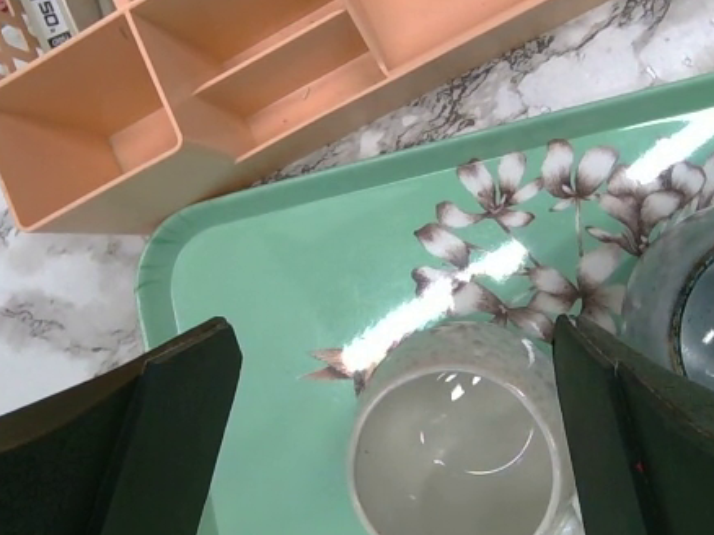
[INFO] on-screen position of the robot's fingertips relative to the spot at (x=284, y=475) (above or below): above
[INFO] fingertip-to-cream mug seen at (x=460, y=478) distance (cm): 17.9
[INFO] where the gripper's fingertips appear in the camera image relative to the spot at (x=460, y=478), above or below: above
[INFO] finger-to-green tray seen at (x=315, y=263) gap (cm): 18.7
